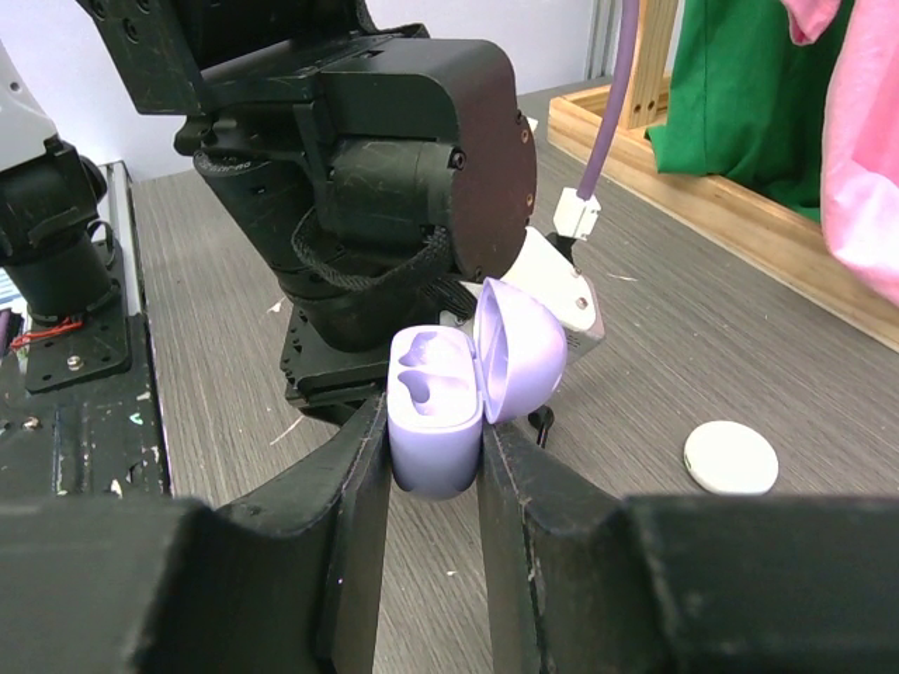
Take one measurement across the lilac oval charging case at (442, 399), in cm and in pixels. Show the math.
True size ≈ 4.5 cm
Opposite edges: (392, 455), (534, 299)
Size in pixels = √((534 - 392)² + (455 - 299)²) = 211 px
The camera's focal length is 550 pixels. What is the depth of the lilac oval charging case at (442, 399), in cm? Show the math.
Depth = focal length × true size / size in pixels = 550 × 4.5 / 211 = 11.7 cm
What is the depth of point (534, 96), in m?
0.799
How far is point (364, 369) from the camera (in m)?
0.256
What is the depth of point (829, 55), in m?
0.442
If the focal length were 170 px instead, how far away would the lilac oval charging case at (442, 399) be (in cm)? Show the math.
Depth = focal length × true size / size in pixels = 170 × 4.5 / 211 = 3.6 cm
